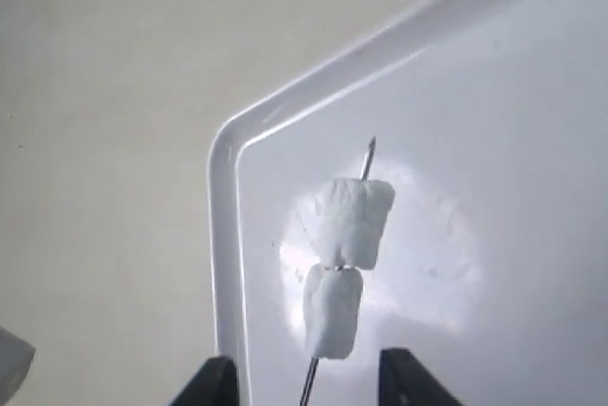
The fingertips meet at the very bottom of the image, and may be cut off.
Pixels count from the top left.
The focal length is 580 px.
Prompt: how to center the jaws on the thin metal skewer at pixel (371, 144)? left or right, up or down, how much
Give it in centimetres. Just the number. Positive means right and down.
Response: +3.4, -2.1

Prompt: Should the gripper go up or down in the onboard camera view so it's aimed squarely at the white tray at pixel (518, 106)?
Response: up

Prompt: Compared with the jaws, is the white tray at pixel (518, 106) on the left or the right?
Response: right

